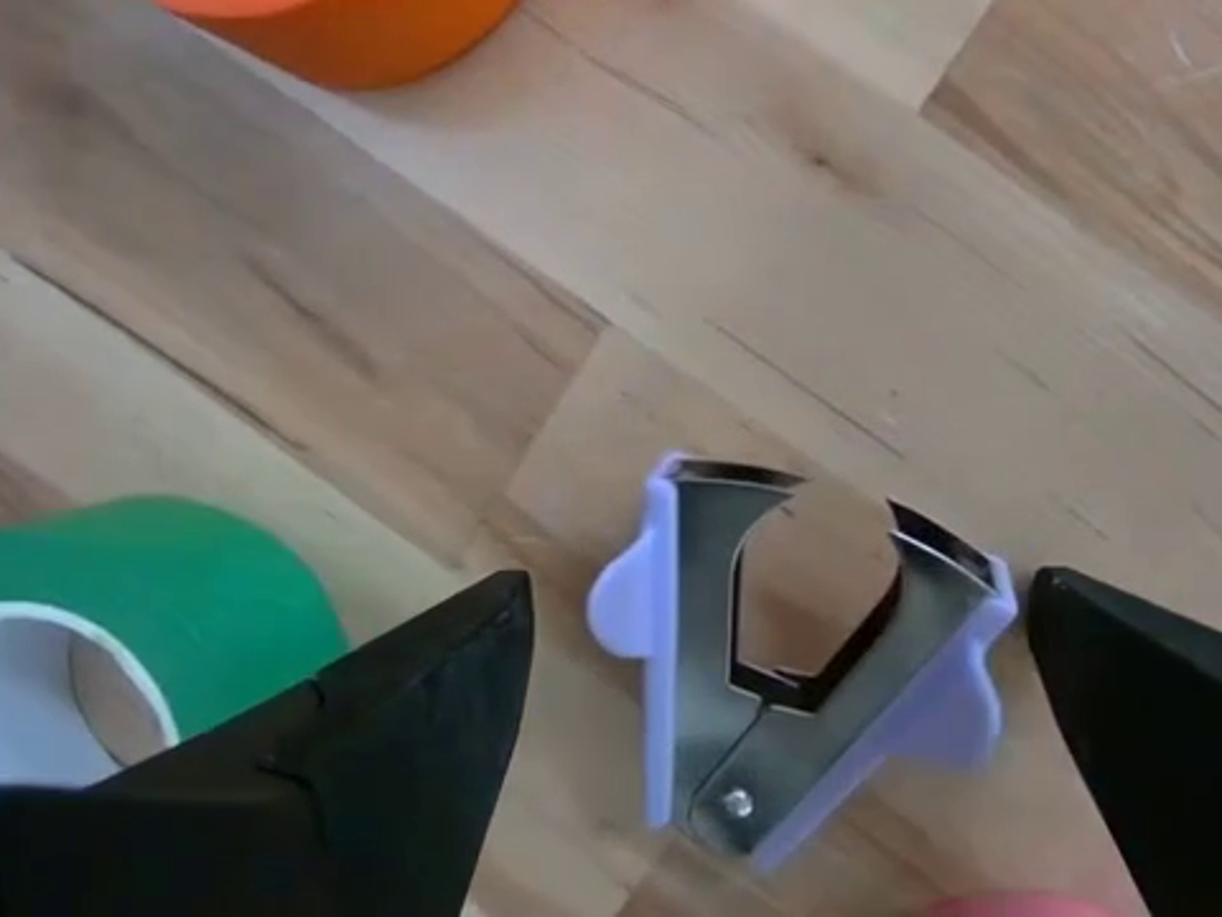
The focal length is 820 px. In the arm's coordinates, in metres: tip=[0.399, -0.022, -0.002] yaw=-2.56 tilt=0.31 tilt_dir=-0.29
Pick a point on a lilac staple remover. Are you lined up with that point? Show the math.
Lilac staple remover: at (709, 668)
Spot straight below the gripper: (803, 582)
Gap right in the image ~ -0.009 m
Gap up in the image ~ -0.007 m
Image right, in the arm's axes = (cos(yaw), sin(yaw)) = (cos(-2.56), sin(-2.56)) = (-0.836, -0.549)
Image up, in the arm's axes = (-sin(yaw), cos(yaw)) = (0.549, -0.836)
Move = gap right * image right + gap up * image up = -0.009 * (-0.836, -0.549) + (-0.007) * (0.549, -0.836) = (0.004, 0.011) m
New position = tip + move = (0.399, -0.022) + (0.004, 0.011) = (0.403, -0.011) m
Distance to move = sqrt(0.004**2 + 0.011**2) = 0.012 m
Lined up (within 0.02 m)? 0.012 < 0.02, so yes
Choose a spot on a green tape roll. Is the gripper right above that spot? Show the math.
Green tape roll: at (95, 635)
Spot straight below the gripper: (803, 582)
Gap right in the image ~ -0.088 m
Gap up in the image ~ -0.004 m
Image right, in the arm's axes = (cos(yaw), sin(yaw)) = (cos(-2.56), sin(-2.56)) = (-0.836, -0.549)
Image up, in the arm's axes = (-sin(yaw), cos(yaw)) = (0.549, -0.836)
Move = gap right * image right + gap up * image up = -0.088 * (-0.836, -0.549) + (-0.004) * (0.549, -0.836) = (0.071, 0.052) m
New position = tip + move = (0.399, -0.022) + (0.071, 0.052) = (0.470, 0.030) m
Distance to move = sqrt(0.071**2 + 0.052**2) = 0.088 m
Lined up (within 0.02 m)? 0.088 >= 0.02, so no
